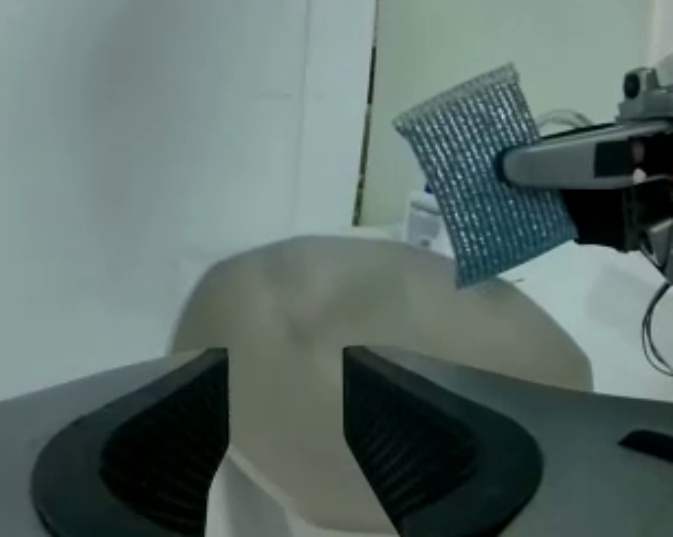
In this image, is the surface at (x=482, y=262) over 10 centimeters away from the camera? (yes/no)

yes

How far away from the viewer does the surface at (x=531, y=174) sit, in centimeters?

19.1

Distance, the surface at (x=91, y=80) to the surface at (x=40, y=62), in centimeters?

7.3

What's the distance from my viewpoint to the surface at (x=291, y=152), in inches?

16.4

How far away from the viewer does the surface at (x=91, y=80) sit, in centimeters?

28.4

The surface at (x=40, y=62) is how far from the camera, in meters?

0.249

